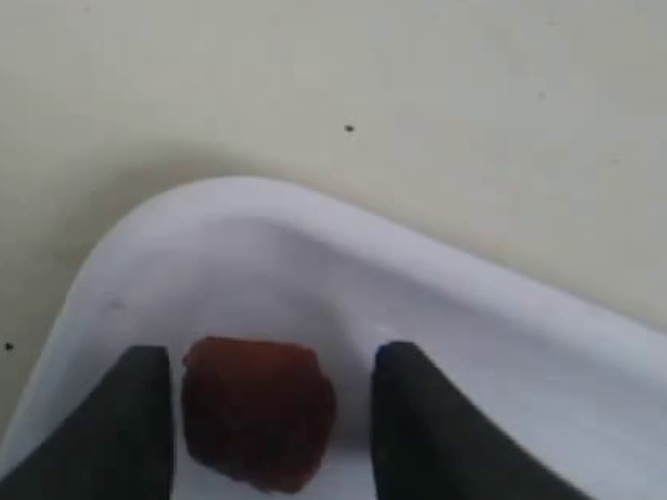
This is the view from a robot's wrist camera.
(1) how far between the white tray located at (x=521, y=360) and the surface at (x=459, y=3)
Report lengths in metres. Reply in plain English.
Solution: The direct distance between the white tray located at (x=521, y=360) and the surface at (x=459, y=3) works out to 0.06 meters.
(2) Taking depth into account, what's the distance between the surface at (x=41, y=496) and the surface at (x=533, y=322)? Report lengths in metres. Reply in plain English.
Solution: The surface at (x=41, y=496) and the surface at (x=533, y=322) are 0.08 meters apart.
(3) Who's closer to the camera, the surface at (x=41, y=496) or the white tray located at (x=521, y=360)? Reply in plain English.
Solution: Of the surface at (x=41, y=496) and the white tray located at (x=521, y=360), the lower depth value goes to the surface at (x=41, y=496).
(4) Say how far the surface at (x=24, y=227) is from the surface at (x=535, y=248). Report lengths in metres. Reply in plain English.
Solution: The actual distance between the surface at (x=24, y=227) and the surface at (x=535, y=248) is close to 0.09 meters.
